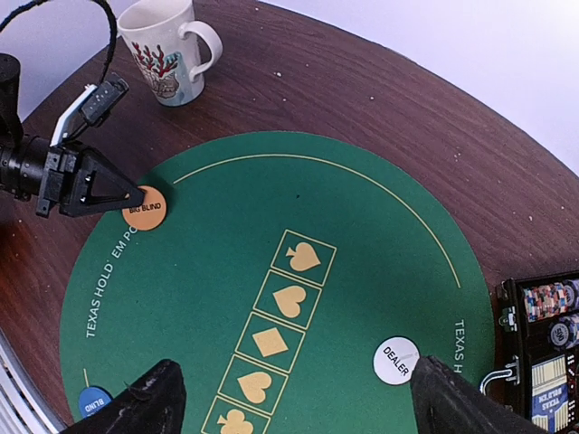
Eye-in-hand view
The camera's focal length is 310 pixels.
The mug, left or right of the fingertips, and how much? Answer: Left: 146 mm.
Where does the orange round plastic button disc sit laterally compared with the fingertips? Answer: Left: 160 mm.
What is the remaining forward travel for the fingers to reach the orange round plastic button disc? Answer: About 221 mm.
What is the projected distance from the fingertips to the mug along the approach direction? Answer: About 262 mm.
